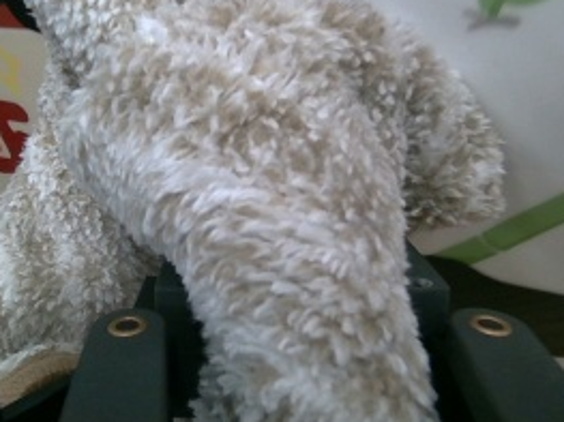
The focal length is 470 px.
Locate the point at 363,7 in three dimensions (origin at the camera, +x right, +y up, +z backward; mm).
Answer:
(14, 36, -84)

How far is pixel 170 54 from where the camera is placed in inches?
3.08

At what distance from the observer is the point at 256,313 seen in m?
0.066

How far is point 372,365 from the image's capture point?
64mm

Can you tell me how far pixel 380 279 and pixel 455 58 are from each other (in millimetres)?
44

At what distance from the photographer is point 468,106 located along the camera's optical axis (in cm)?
8.8

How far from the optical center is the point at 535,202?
0.336 feet

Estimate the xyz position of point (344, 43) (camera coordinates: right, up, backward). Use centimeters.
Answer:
(1.0, 2.9, -8.2)

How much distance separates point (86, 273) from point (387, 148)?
66 millimetres

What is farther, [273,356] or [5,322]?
[5,322]

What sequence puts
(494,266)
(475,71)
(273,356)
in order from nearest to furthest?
(273,356), (475,71), (494,266)

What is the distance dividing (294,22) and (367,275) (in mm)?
45

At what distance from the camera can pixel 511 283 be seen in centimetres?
12.8

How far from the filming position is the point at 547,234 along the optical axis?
116mm

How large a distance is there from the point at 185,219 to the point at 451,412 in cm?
4.9

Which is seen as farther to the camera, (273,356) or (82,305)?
(82,305)

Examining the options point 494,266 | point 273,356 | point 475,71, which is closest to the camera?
point 273,356

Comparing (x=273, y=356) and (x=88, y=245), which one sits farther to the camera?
(x=88, y=245)

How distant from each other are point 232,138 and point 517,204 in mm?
60

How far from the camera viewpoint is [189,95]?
0.249ft

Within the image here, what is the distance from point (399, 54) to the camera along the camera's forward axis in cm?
8.4

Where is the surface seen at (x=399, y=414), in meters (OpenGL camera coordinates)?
(0.016, -0.027, -0.063)
